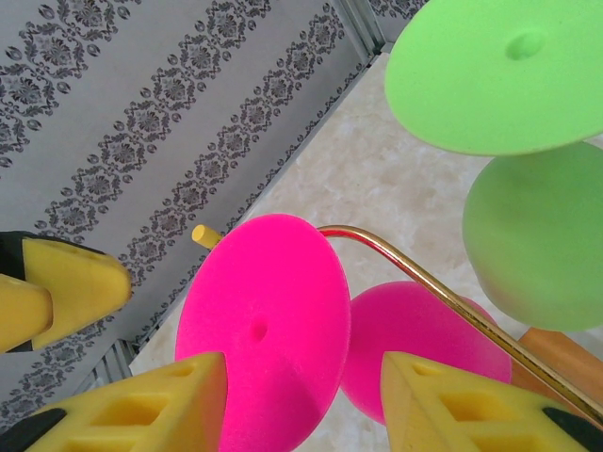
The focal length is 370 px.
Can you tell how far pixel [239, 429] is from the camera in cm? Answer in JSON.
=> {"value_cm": 11}
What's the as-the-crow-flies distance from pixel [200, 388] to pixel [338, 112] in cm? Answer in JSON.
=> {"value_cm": 61}
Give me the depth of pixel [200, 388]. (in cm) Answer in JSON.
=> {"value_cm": 7}
